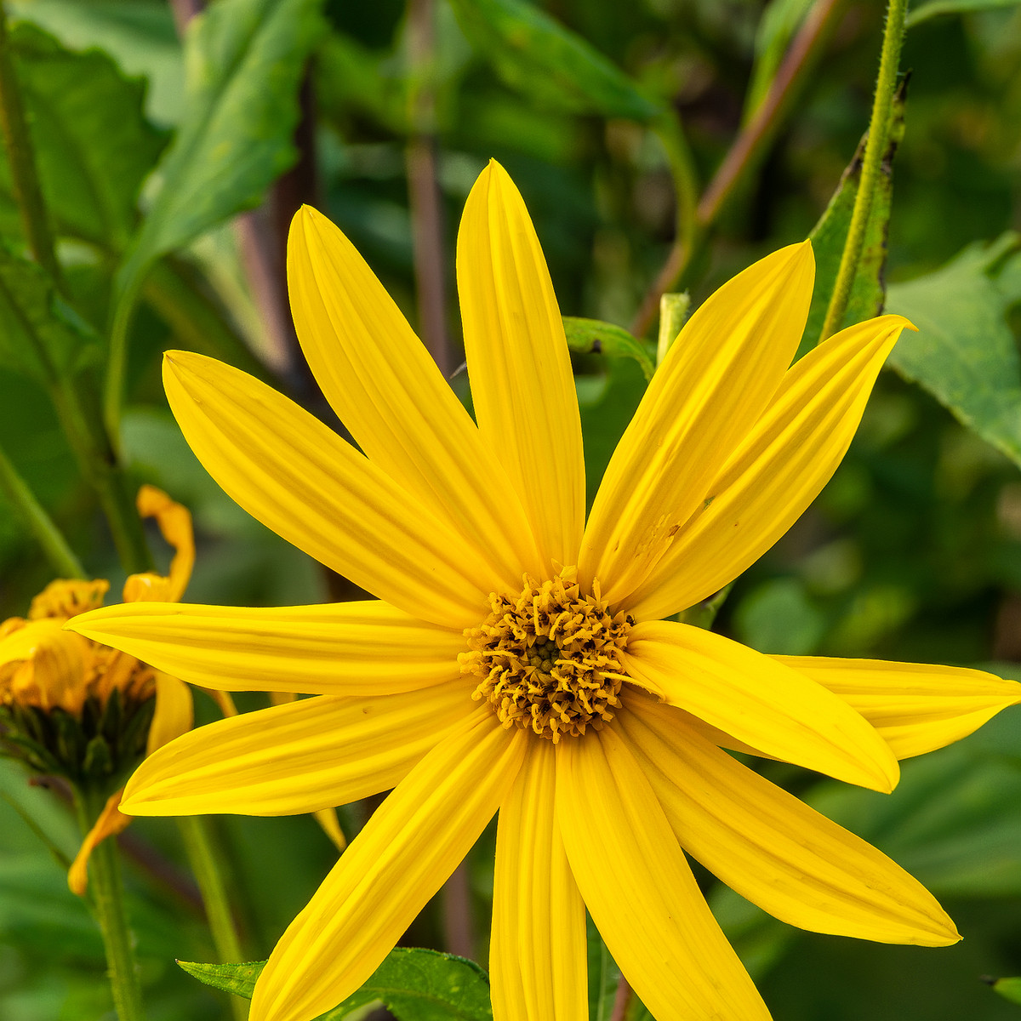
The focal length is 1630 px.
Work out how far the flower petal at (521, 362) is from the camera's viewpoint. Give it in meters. Approx. 0.152m.
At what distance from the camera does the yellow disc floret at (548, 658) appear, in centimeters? Approx. 16.0cm.
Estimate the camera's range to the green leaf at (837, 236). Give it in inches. Approx. 6.7in.
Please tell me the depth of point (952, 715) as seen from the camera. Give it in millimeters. Approx. 140mm.
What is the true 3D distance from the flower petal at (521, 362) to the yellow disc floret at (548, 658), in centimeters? Approx. 3.0cm.
